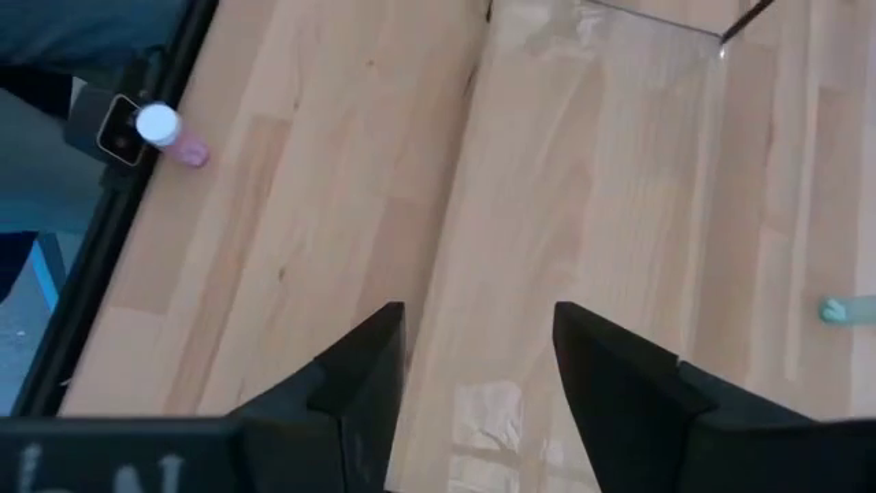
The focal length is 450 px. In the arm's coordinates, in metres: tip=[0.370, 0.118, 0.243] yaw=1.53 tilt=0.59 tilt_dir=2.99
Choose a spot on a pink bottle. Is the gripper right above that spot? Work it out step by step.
Pink bottle: at (173, 141)
Going straight down, the gripper lands at: (430, 338)
Gap right in the picture ≈ -0.184 m
Gap up in the picture ≈ 0.135 m
Picture right, in the arm's axes = (cos(yaw), sin(yaw)) = (cos(1.53), sin(1.53)) = (0.041, 0.999)
Picture up, in the arm's axes = (-sin(yaw), cos(yaw)) = (-0.999, 0.041)
Move = gap right × picture right + gap up × picture up = -0.184 × (0.041, 0.999) + 0.135 × (-0.999, 0.041) = (-0.142, -0.178) m
New position = tip + move = (0.370, 0.118) + (-0.142, -0.178) = (0.228, -0.060) m
Length of the move = √((-0.142)² + (-0.178)²) = 0.228 m
Lined up (within 0.02 m)? 0.228 ≥ 0.02, so no
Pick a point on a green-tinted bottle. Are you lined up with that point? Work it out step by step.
Green-tinted bottle: at (847, 311)
Going straight down, the gripper lands at: (430, 338)
Gap right in the picture ≈ 0.352 m
Gap up in the picture ≈ 0.021 m
Picture right, in the arm's axes = (cos(yaw), sin(yaw)) = (cos(1.53), sin(1.53)) = (0.041, 0.999)
Picture up, in the arm's axes = (-sin(yaw), cos(yaw)) = (-0.999, 0.041)
Move = gap right × picture right + gap up × picture up = 0.352 × (0.041, 0.999) + 0.021 × (-0.999, 0.041) = (-0.007, 0.353) m
New position = tip + move = (0.370, 0.118) + (-0.007, 0.353) = (0.363, 0.471) m
Length of the move = √((-0.007)² + 0.353²) = 0.353 m
Lined up (within 0.02 m)? 0.353 ≥ 0.02, so no
